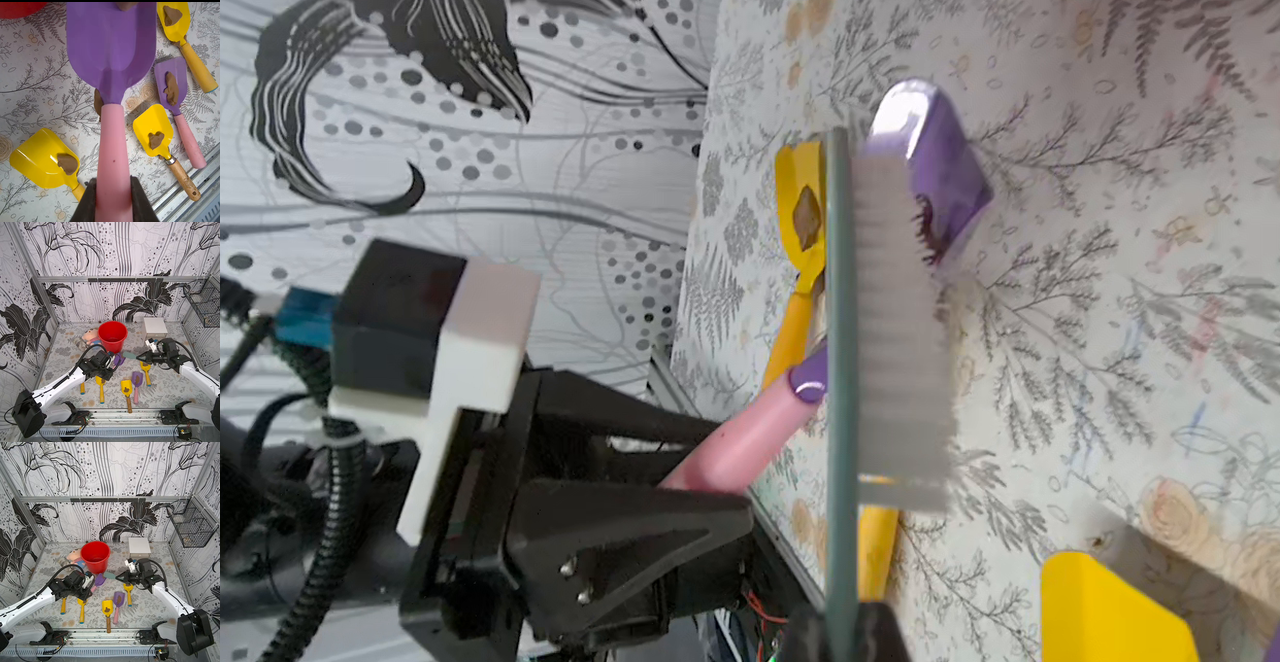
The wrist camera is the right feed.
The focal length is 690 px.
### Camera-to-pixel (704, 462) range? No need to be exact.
0.26 m

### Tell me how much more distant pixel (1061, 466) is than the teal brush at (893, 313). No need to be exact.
0.17 m

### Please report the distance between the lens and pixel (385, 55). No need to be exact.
0.65 m

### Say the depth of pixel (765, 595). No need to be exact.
0.53 m

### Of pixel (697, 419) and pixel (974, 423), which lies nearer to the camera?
Pixel (697, 419)

